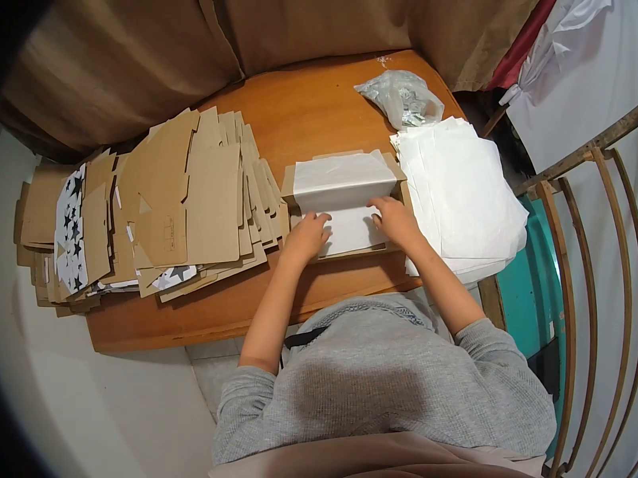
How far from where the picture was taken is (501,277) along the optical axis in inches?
24.91

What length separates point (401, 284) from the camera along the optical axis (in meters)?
0.549

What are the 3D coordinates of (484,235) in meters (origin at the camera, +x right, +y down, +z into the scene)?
(0.398, -0.007, 0.499)

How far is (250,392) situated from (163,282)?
0.357 metres

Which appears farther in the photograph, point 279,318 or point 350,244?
point 350,244

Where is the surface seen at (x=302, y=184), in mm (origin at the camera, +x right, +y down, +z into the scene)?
(-36, -116, 511)

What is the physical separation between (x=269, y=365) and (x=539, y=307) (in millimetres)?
918

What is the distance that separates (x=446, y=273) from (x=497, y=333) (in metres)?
0.139

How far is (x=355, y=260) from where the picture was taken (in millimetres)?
553

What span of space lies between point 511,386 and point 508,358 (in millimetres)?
81

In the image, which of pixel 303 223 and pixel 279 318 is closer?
pixel 279 318

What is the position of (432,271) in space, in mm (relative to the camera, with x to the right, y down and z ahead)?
(185, 54, 371)

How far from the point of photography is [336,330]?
0.338 m

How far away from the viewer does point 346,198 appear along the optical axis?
591mm

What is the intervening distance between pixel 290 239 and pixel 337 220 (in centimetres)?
17.8

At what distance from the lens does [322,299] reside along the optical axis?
554 millimetres

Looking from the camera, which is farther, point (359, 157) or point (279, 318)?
point (359, 157)

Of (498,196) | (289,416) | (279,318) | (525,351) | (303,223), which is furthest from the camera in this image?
(525,351)

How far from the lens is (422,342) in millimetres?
234

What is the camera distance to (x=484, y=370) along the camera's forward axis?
0.647 feet

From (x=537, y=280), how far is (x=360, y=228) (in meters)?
0.710

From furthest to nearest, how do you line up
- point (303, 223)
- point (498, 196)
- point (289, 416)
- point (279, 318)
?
point (498, 196)
point (303, 223)
point (279, 318)
point (289, 416)

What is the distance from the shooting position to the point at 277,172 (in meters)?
0.591
